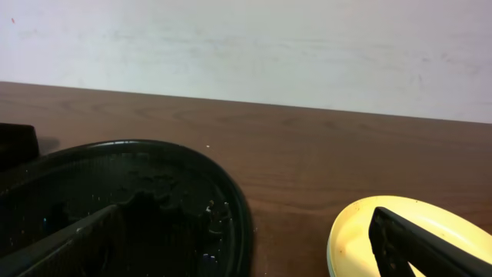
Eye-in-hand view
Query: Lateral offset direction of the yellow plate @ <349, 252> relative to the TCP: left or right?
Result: right
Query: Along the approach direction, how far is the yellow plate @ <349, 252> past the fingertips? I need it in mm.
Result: 117
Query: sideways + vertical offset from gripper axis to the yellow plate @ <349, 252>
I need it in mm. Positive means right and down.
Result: (111, 148)
